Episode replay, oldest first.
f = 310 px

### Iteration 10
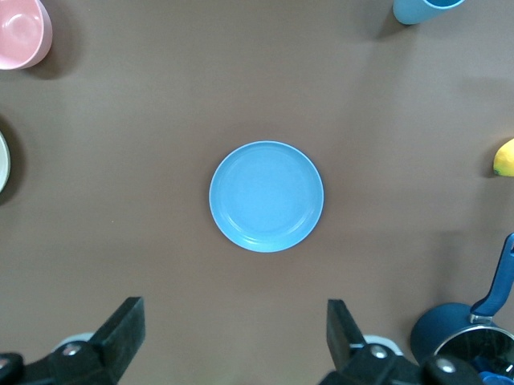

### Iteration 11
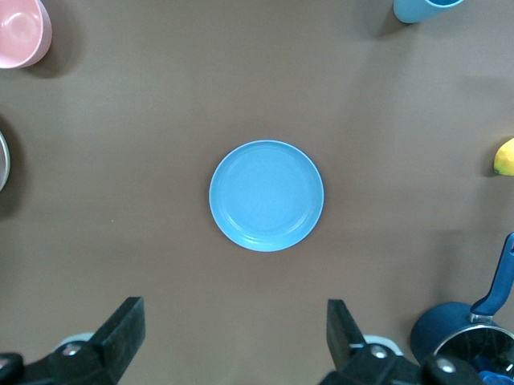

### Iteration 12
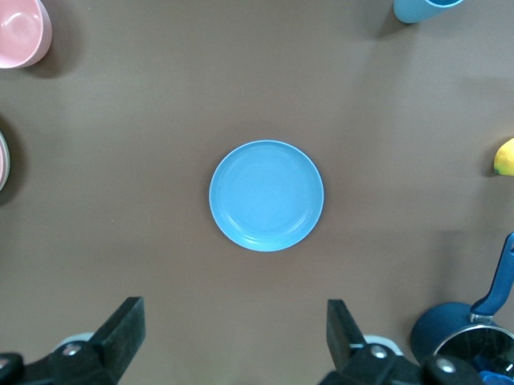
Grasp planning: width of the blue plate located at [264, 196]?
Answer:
19.9 centimeters
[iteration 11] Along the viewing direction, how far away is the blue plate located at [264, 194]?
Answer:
55.3 centimeters
